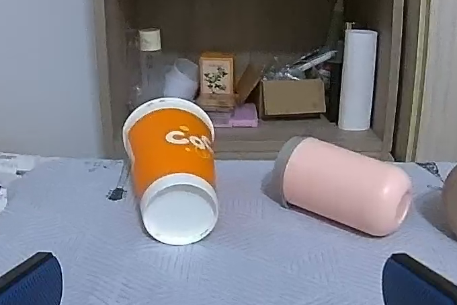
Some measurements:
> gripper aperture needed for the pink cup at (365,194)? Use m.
about 0.062m
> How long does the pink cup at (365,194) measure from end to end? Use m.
about 0.123m
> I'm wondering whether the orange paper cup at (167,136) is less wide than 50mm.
no
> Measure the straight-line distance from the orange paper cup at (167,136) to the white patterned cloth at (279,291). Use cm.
about 16.8cm
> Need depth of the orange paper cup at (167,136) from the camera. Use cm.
about 43.7cm
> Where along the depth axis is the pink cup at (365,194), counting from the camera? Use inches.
about 15.6in
